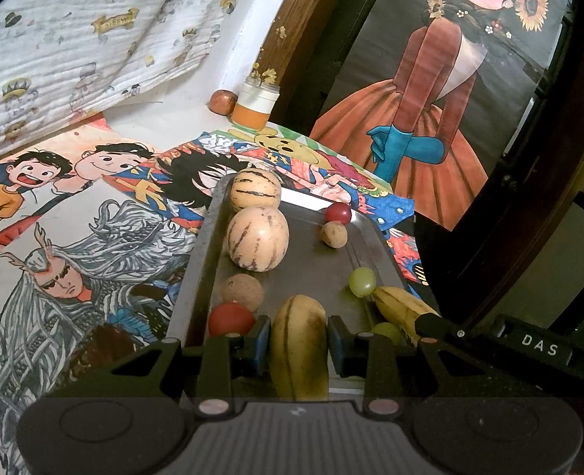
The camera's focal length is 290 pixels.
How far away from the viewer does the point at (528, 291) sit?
66.2 centimetres

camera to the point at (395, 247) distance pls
37.9 centimetres

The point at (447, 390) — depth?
5.9 centimetres

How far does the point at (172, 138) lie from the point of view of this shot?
39.9 centimetres

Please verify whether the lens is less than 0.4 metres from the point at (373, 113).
no

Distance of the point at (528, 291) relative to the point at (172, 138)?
99.7 centimetres

